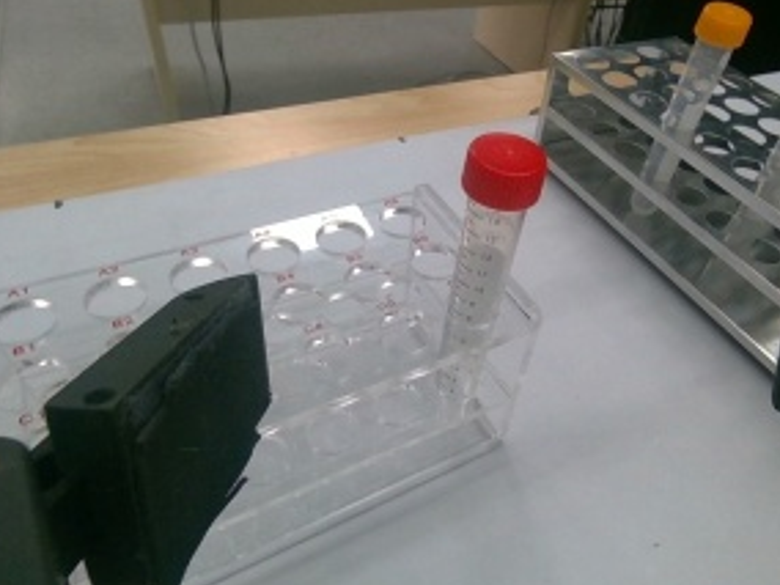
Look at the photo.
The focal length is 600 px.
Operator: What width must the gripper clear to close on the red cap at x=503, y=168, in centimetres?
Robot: Approximately 2.0cm.
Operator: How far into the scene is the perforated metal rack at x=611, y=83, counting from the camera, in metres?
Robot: Approximately 0.320m.
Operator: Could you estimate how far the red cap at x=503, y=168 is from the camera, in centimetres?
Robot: Approximately 14.6cm.
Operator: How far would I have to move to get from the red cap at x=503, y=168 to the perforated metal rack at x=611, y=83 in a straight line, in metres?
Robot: Approximately 0.205m.
